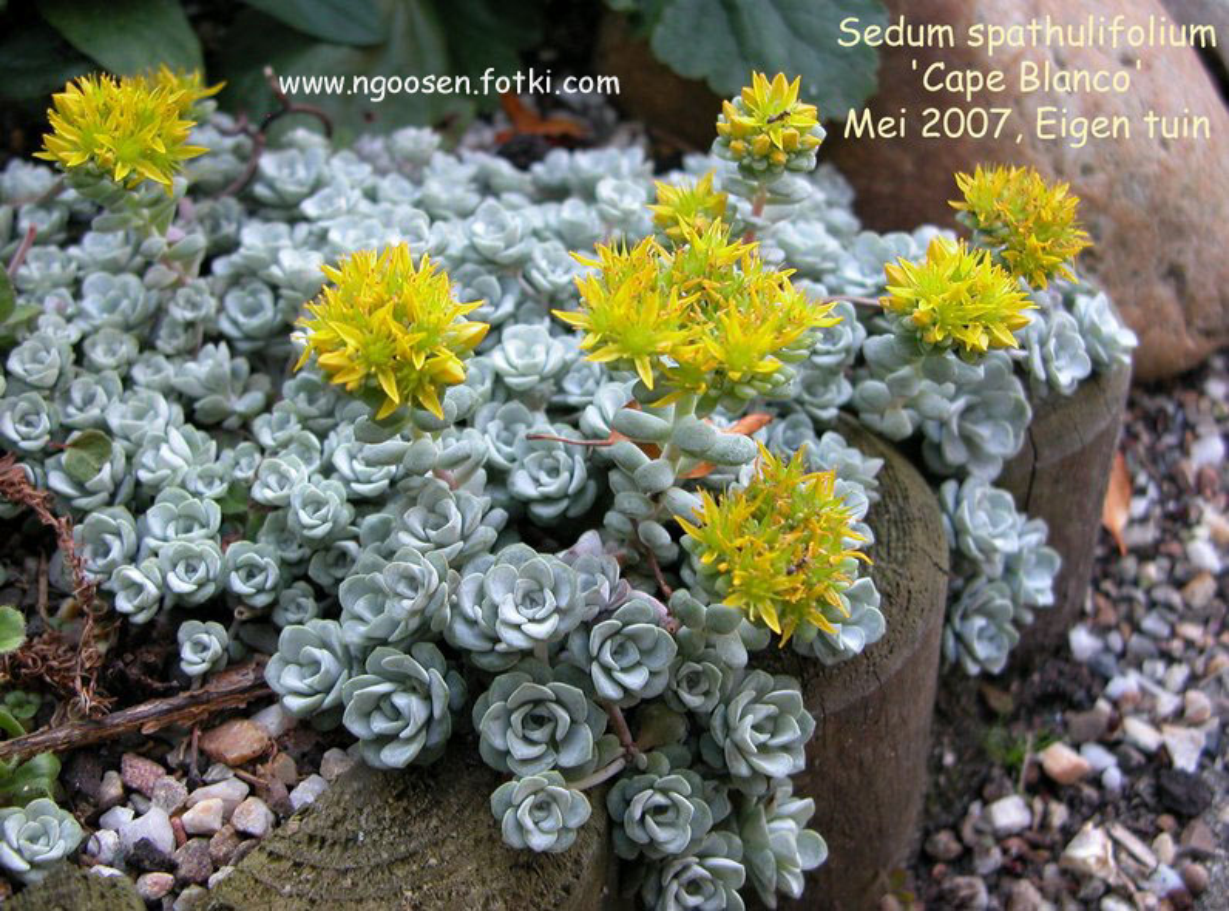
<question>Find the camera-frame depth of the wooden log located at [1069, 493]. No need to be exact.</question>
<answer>Somewhere near 425 millimetres.</answer>
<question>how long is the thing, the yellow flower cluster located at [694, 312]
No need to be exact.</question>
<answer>It's 47 millimetres long.</answer>
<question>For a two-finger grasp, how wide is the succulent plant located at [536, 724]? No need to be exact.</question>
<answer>22 millimetres</answer>
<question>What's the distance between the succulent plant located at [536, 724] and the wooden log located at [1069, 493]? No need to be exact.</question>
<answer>My estimate is 161 millimetres.</answer>
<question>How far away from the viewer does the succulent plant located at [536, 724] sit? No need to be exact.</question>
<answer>Around 325 millimetres.</answer>
